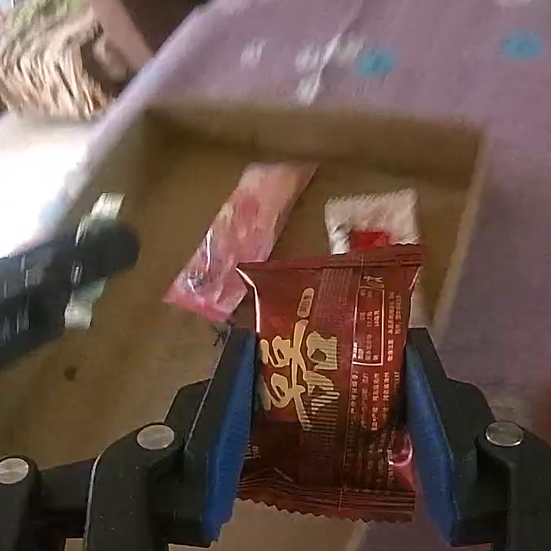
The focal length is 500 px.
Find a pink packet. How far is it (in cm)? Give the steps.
Position in the image: (246, 228)
Edge pixels: (194, 312), (290, 162)
Apparent span = √((290 − 194)² + (312 − 162)²) = 178 px
Physical span ≈ 8.6 cm
Distance = focal length × physical span / apparent span = 500 × 8.6 / 178 = 24.2 cm
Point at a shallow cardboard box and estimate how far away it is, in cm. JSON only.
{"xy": [90, 388], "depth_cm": 22.0}
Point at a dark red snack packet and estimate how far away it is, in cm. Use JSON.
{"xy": [327, 439], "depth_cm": 10.0}
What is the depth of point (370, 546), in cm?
14.8
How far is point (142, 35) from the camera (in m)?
1.256
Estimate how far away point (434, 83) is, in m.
0.264
